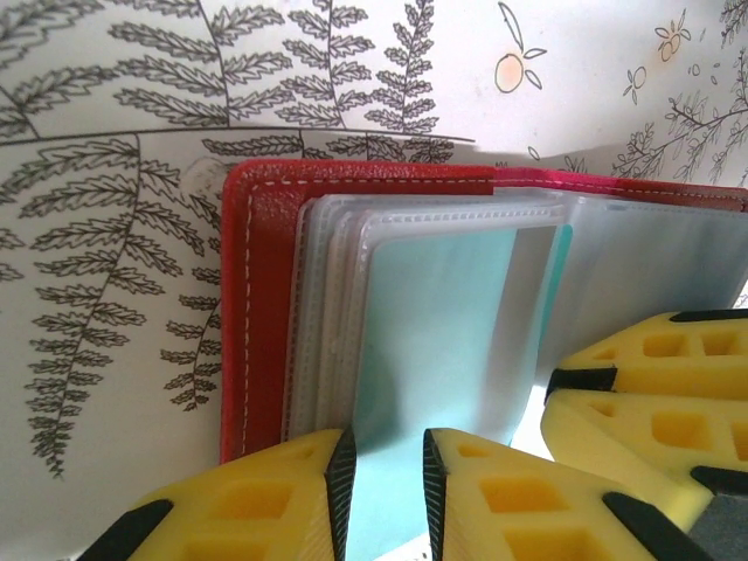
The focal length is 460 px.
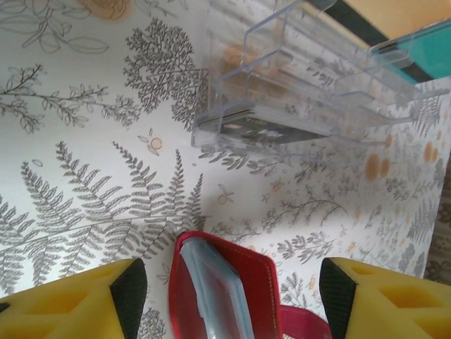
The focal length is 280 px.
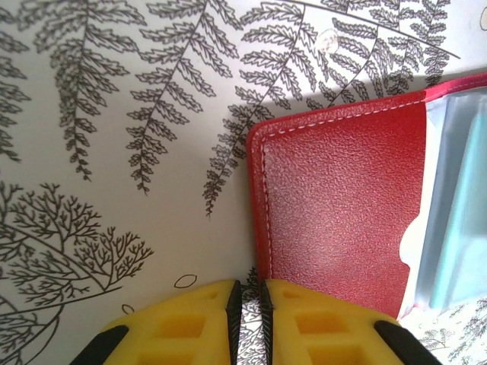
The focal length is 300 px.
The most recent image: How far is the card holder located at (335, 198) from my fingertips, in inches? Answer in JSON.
{"value_in": 1.5}
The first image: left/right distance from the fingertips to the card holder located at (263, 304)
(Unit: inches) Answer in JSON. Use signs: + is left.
{"left_in": 0.8}
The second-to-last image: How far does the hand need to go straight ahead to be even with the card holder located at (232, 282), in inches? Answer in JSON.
{"value_in": 1.8}
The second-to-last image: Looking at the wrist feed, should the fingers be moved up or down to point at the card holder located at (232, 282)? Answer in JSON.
{"value": "down"}
